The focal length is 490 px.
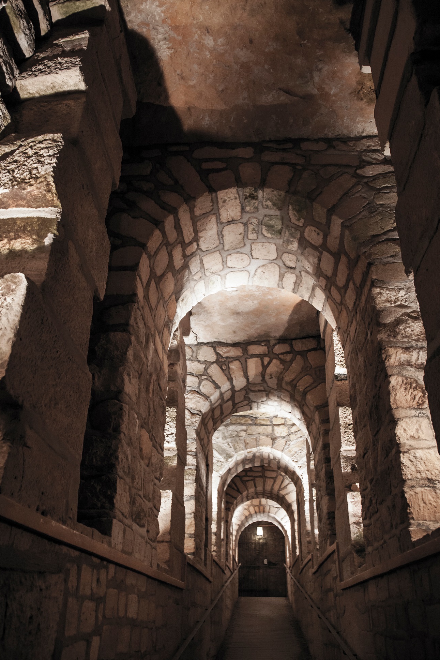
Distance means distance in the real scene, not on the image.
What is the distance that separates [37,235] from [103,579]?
1446 mm

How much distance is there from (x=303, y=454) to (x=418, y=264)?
7656mm

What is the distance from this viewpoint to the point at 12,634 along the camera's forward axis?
50.5 inches

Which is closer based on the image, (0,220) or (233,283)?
(0,220)

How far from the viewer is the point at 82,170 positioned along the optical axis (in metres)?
1.96

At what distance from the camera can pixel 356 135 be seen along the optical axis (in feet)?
11.4

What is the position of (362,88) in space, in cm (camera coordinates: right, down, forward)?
(92, -156, 312)

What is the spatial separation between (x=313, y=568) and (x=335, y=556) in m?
2.06

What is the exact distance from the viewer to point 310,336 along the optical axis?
20.5 feet

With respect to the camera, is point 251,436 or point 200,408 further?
point 251,436

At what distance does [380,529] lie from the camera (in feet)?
9.33

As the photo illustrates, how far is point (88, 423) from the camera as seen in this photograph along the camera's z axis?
8.35 feet

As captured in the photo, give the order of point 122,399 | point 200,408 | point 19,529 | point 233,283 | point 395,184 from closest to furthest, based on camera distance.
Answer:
point 19,529, point 122,399, point 395,184, point 233,283, point 200,408

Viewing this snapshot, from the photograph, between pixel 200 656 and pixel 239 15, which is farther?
pixel 200 656

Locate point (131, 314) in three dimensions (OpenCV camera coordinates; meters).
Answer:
(-0.52, -0.09, 2.84)

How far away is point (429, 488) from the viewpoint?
2482 millimetres

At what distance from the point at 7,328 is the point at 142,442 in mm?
1779

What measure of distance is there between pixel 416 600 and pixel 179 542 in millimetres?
2418

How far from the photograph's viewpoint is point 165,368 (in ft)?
12.5

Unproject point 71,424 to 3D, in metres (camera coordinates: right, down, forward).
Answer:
(-0.52, 0.33, 1.72)

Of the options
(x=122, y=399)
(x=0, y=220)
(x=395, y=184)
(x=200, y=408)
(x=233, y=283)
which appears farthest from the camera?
(x=200, y=408)

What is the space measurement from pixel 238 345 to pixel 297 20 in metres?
4.11

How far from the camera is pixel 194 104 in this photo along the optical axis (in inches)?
127
